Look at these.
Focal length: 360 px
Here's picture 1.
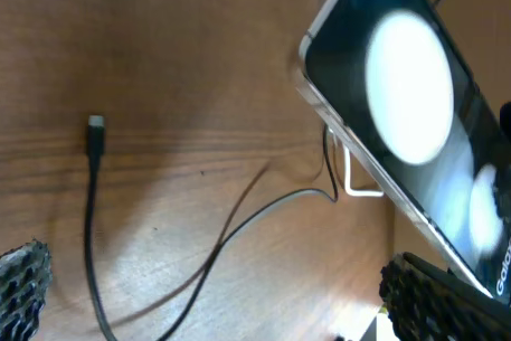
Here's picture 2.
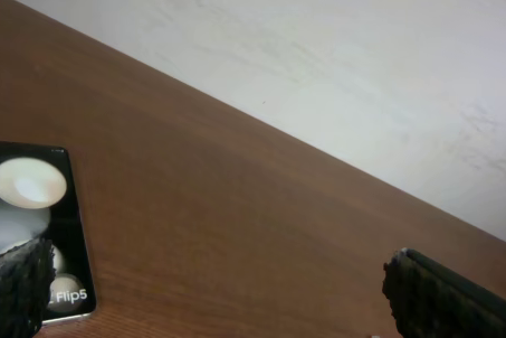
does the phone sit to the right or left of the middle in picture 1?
right

